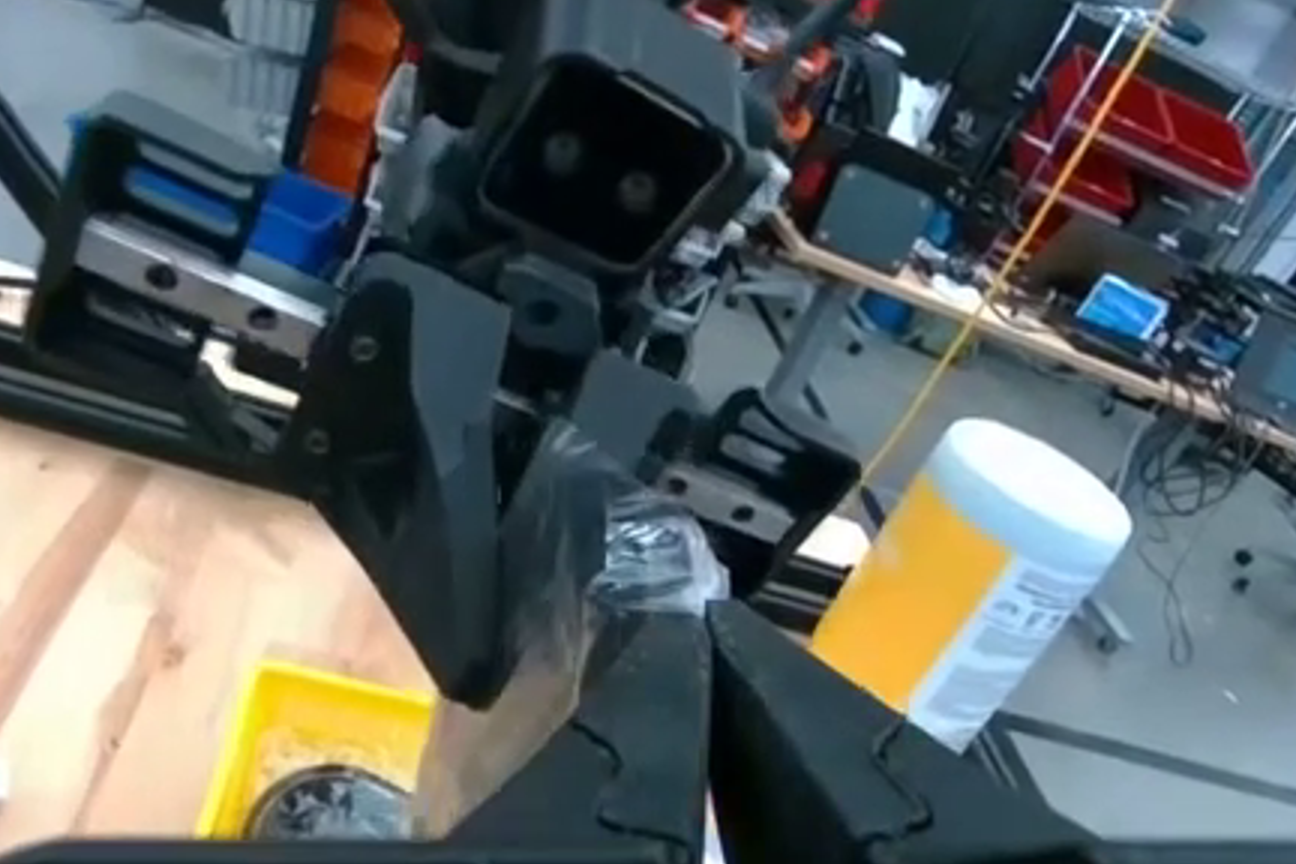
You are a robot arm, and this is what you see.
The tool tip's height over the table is 0.31 m.
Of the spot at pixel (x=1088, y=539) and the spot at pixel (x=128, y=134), the spot at pixel (x=128, y=134) is higher.
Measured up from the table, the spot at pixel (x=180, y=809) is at 0.00 m.
